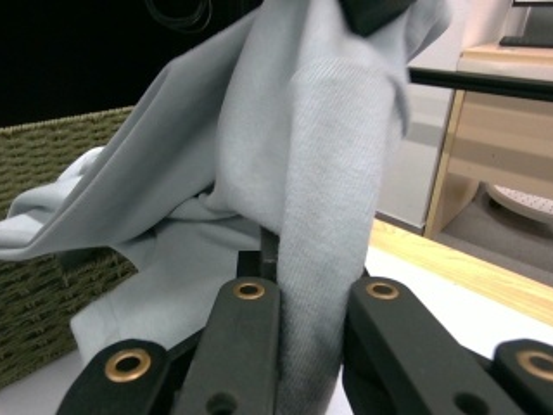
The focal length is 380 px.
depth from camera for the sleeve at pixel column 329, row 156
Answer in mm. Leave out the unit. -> 78
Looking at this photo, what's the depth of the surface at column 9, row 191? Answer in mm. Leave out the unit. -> 433
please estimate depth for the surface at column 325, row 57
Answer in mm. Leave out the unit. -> 79
